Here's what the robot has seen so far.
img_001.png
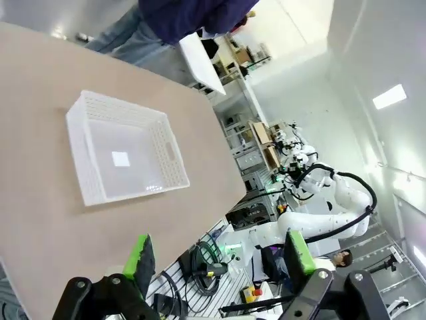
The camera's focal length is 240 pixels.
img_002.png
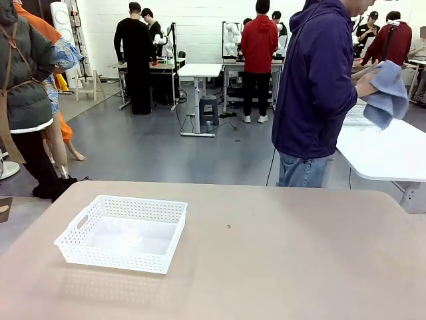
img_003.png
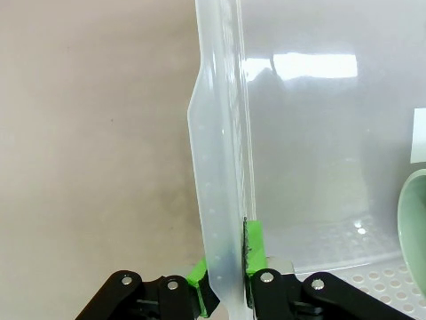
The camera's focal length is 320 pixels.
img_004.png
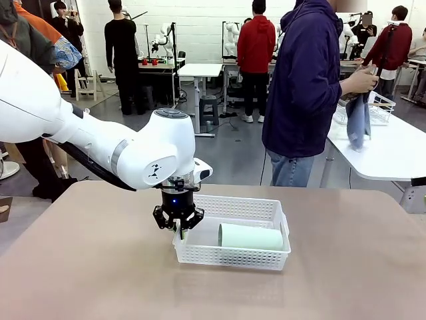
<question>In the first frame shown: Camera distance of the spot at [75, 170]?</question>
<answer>0.40 m</answer>
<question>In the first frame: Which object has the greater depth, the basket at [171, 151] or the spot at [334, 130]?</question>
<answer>The spot at [334, 130]</answer>
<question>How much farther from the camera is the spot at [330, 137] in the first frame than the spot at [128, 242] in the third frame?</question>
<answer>4.17 m</answer>
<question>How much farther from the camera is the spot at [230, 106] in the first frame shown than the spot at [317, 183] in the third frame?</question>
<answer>4.54 m</answer>
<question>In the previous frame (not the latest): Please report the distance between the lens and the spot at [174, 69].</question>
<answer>0.17 m</answer>
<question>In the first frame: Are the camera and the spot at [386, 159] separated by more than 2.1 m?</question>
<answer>Yes</answer>
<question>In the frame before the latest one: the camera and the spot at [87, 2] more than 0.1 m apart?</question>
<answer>Yes</answer>
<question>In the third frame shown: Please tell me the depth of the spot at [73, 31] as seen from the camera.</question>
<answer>0.17 m</answer>
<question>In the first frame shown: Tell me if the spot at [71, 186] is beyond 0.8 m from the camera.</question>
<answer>No</answer>
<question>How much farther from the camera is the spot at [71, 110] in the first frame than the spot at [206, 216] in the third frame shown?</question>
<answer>0.30 m</answer>
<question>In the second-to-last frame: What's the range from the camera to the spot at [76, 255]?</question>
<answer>0.22 m</answer>
